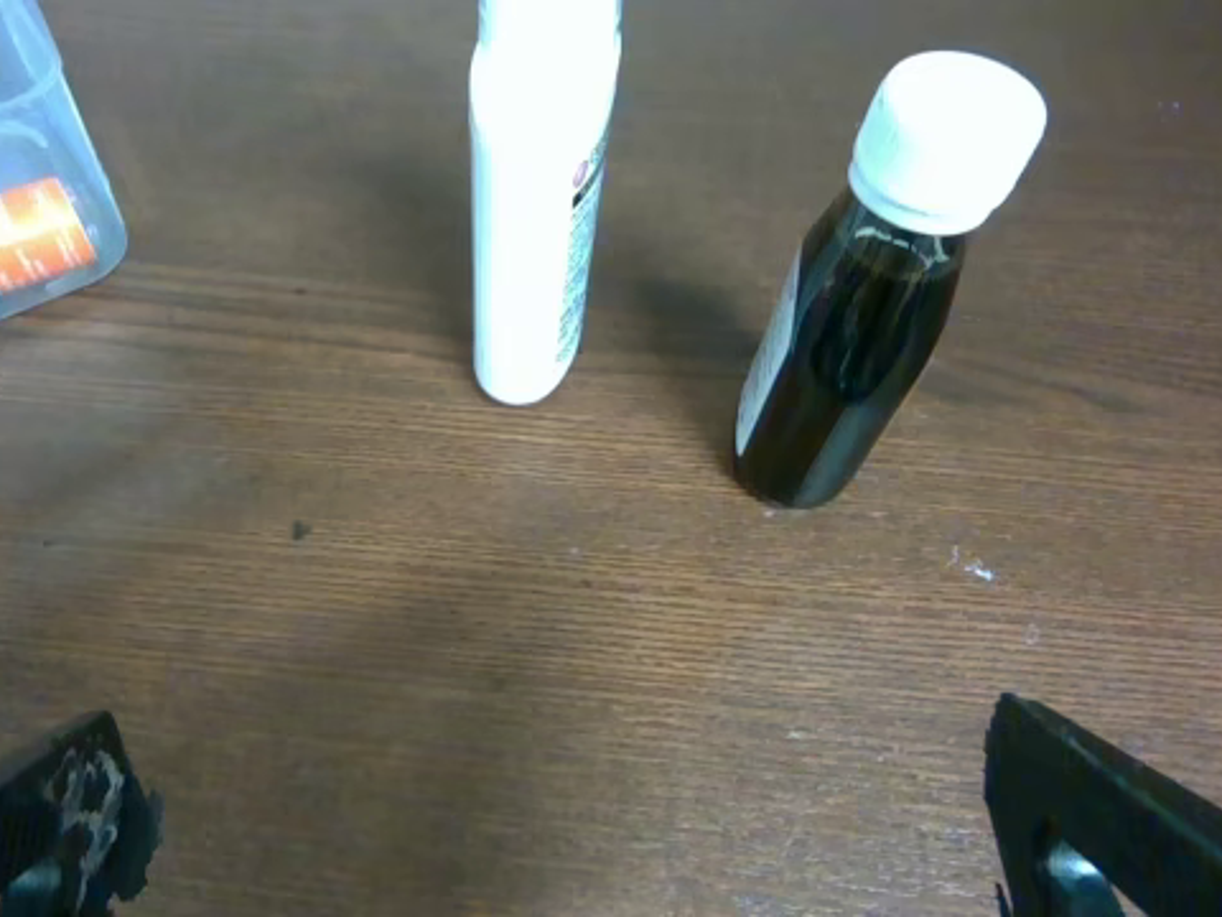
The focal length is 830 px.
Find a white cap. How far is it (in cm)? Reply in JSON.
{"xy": [953, 126], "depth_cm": 14.9}
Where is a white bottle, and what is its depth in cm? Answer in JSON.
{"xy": [540, 268], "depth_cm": 20.3}
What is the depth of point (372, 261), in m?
0.283
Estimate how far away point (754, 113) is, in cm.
33.9
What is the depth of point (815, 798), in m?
0.188
